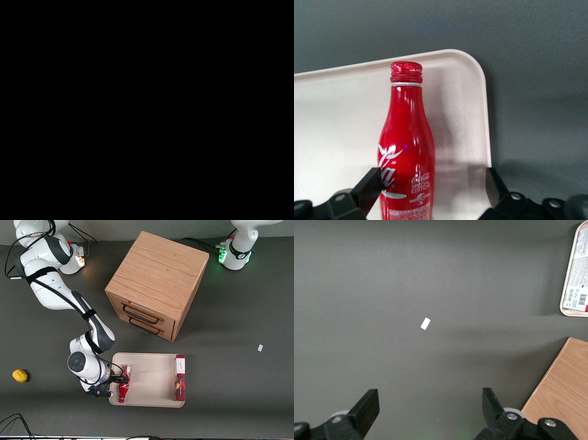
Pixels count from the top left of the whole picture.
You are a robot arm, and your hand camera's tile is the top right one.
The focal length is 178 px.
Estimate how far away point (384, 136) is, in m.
0.144
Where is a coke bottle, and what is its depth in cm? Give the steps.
Position in the image: (406, 151)
Edge pixels: (379, 140), (433, 140)
Span in pixels = 433 - 379 = 54 px
Actual span ~ 4.5 cm
Distance = focal length * actual span / span in pixels = 178 * 4.5 / 54 = 14.8 cm
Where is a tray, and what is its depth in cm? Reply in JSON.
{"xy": [468, 91], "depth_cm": 17.8}
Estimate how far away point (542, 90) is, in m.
0.165
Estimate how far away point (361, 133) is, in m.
0.210
